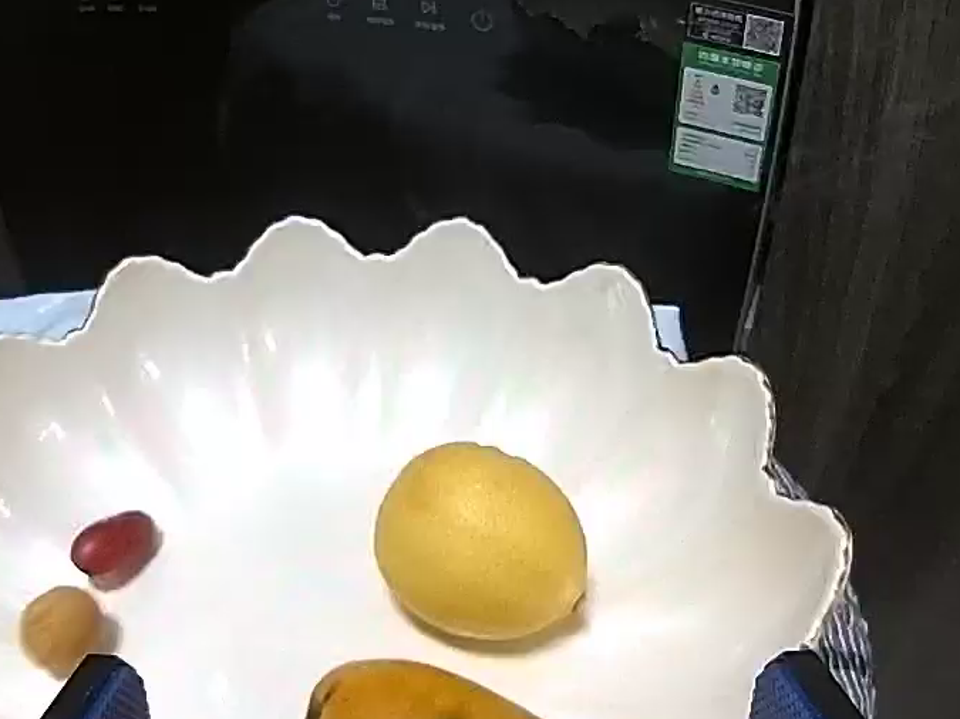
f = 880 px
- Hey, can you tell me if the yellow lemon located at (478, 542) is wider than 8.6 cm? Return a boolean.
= false
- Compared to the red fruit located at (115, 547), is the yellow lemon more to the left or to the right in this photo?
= right
